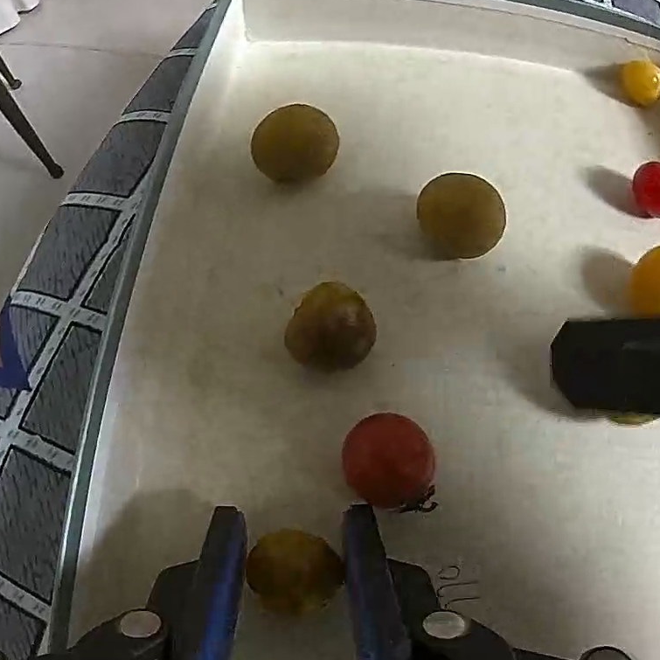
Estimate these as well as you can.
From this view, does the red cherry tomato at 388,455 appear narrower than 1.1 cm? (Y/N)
N
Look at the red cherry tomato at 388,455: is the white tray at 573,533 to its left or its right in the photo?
right
